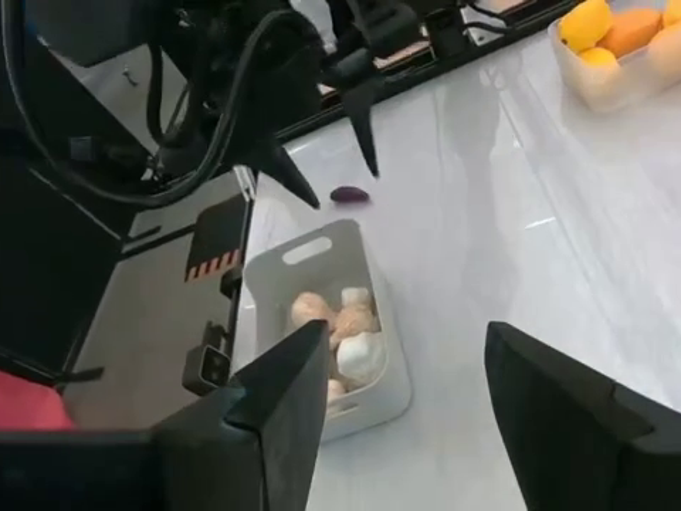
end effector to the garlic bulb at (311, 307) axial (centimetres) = 33.5
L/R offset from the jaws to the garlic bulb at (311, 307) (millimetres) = 70 to the left
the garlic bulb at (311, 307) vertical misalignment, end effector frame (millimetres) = 159 down
